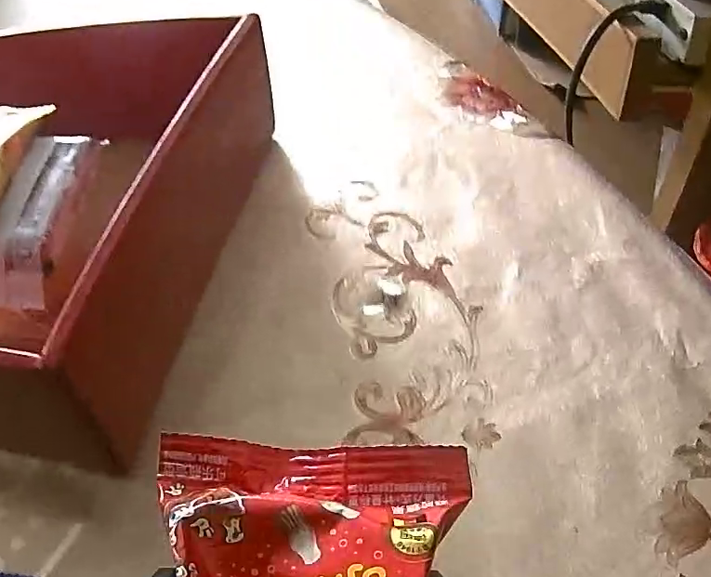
* **camera depth of pixel (x=437, y=509):** 12.8 cm
* **camera depth of pixel (x=385, y=391):** 22.4 cm
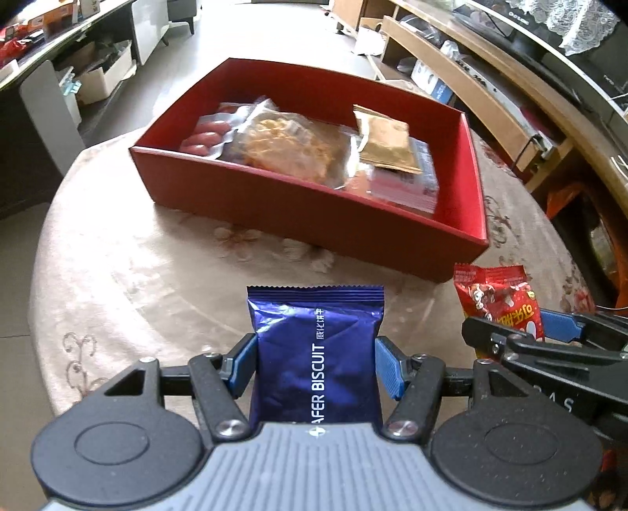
* **camera depth of pixel (x=121, y=140):** 25.7 cm
* **camera depth of pixel (x=301, y=231):** 21.4 cm
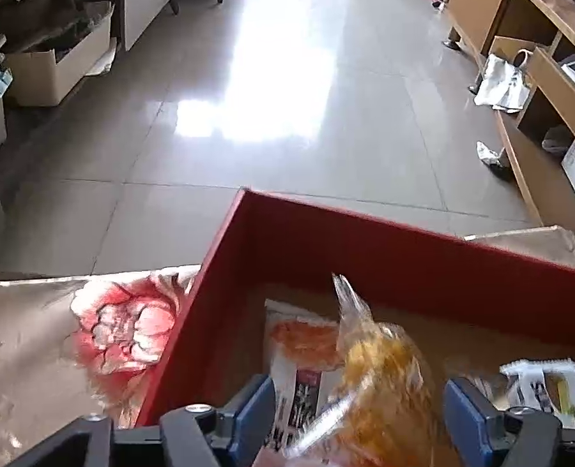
* **camera depth of pixel (x=162, y=299):** 29.2 cm
* **camera depth of pixel (x=542, y=465):** 6.8 cm
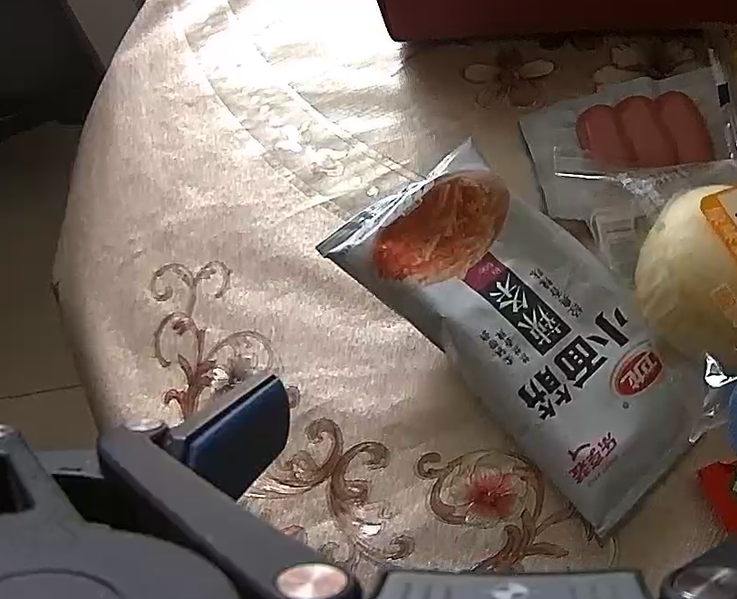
* **camera depth of pixel (x=174, y=33):** 35.2 cm
* **camera depth of pixel (x=344, y=28):** 31.7 cm
